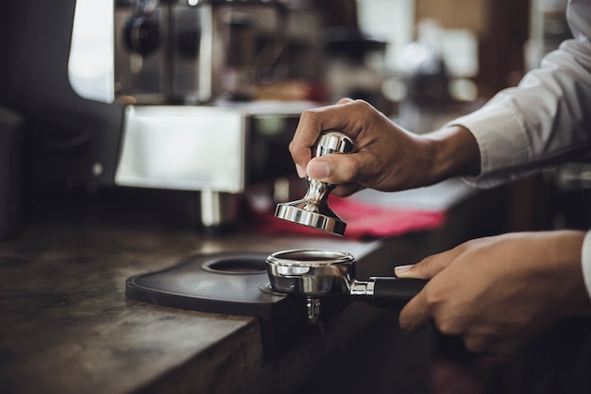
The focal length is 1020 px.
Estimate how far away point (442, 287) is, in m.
0.719
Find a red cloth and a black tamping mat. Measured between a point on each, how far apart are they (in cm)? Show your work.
Red cloth: at (360, 221), depth ≈ 111.8 cm
Black tamping mat: at (227, 294), depth ≈ 76.0 cm
Offset in the image plane ≈ 13.0 cm
Depth offset = 111.8 − 76.0 = 35.8 cm
Straight-line distance = √(offset in the image plane² + depth offset²) = √(13.0² + 35.8²) = 38.1 cm
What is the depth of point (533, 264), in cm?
70.8
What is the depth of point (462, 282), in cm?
71.7
